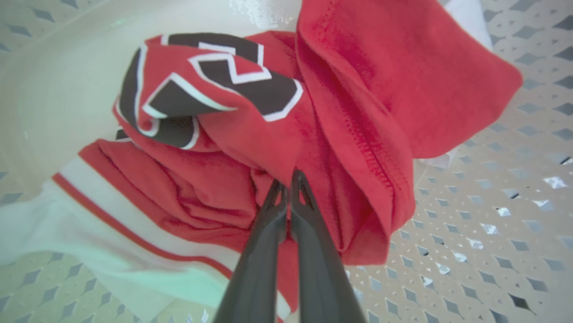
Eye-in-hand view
depth of point (483, 31)
Use centimeters. Answer: ~15.9 cm
